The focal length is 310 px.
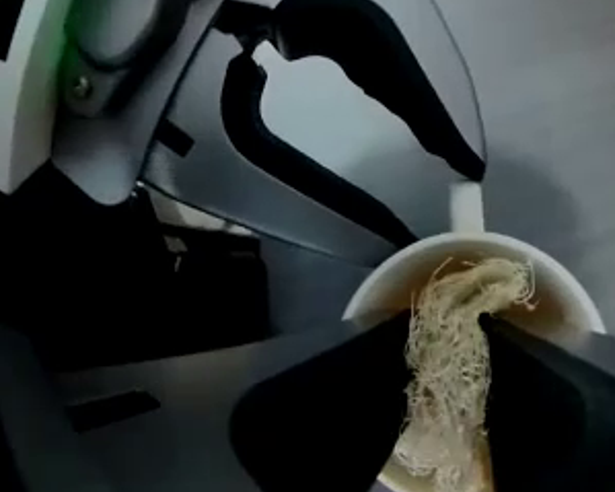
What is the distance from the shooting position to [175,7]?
73 millimetres

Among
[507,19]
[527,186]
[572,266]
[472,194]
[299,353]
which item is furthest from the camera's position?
[507,19]

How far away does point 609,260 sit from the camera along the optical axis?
0.132 meters

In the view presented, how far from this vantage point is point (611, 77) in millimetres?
142

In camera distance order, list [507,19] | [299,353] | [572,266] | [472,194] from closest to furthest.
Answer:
[299,353] → [472,194] → [572,266] → [507,19]

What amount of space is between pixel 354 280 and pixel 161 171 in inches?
5.87

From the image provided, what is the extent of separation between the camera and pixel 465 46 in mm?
224

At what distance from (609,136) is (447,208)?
0.455 ft

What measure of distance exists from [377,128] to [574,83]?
0.582 feet

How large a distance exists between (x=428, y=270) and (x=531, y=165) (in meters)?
0.133

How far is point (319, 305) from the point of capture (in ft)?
0.746

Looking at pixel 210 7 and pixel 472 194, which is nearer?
pixel 210 7

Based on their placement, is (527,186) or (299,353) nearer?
(299,353)

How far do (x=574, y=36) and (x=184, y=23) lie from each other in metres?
0.315

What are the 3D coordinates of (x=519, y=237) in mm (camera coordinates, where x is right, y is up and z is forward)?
(130, -1, 167)

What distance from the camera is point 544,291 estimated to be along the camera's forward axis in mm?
93

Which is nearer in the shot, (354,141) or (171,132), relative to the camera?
(171,132)

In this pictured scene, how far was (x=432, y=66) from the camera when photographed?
0.291ft

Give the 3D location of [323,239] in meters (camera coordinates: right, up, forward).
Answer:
(0.006, 0.002, 0.112)

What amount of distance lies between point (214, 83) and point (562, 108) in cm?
23.8

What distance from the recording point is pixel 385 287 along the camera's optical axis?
122mm

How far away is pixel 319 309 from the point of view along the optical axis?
22.6 centimetres

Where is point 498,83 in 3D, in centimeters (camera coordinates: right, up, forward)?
(15.1, 13.3, 19.7)
